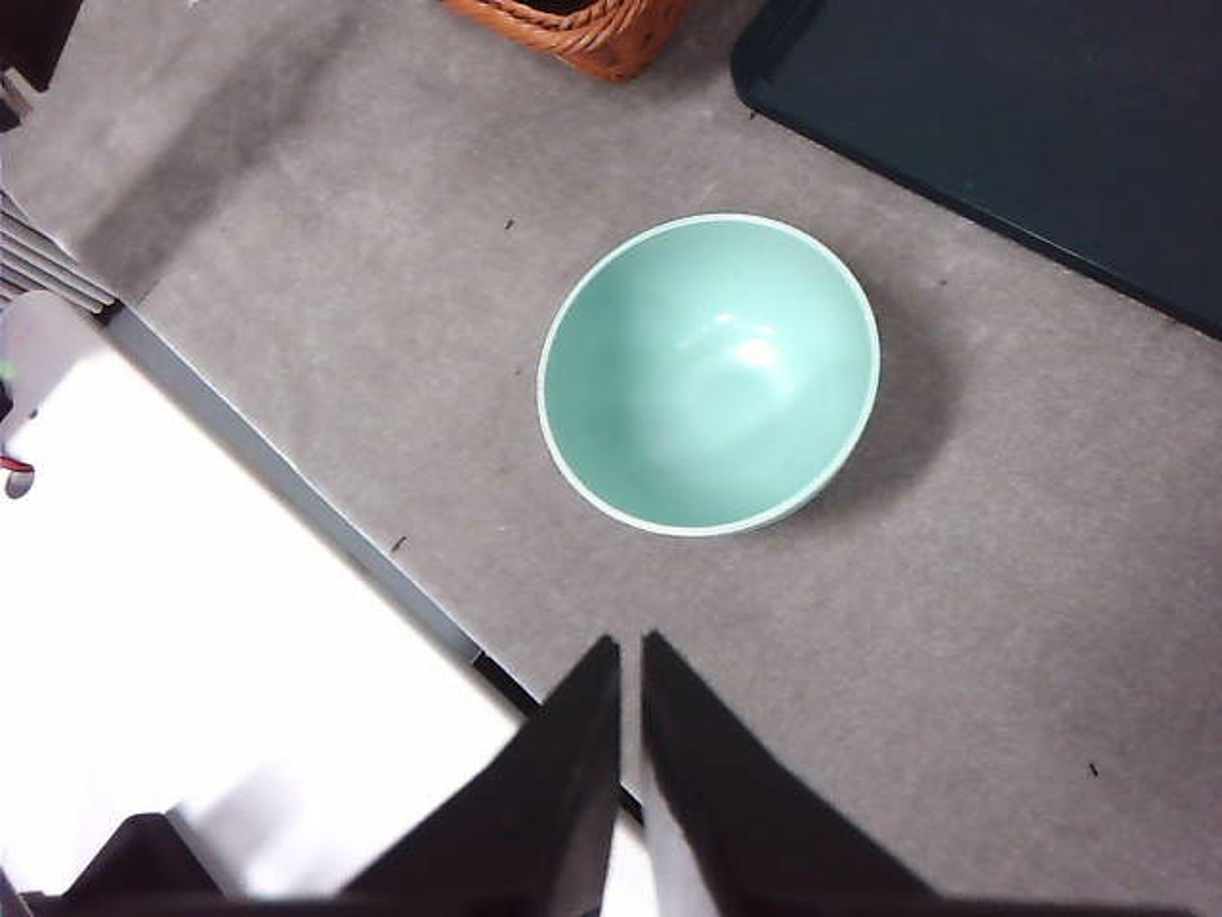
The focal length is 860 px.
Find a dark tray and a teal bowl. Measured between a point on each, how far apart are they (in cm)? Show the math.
Dark tray: at (1058, 123), depth ≈ 34.1 cm
Teal bowl: at (711, 362), depth ≈ 35.5 cm
Gap in the image plane ≈ 16.4 cm
Depth gap = 35.5 − 34.1 = 1.4 cm
Straight-line distance = √(gap in the image plane² + depth gap²) = √(16.4² + 1.4²) = 16.5 cm
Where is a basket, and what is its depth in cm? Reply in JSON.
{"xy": [608, 39], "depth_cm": 35.8}
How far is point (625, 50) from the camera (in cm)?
39.0
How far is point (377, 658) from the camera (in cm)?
36.0
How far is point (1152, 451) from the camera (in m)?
0.30
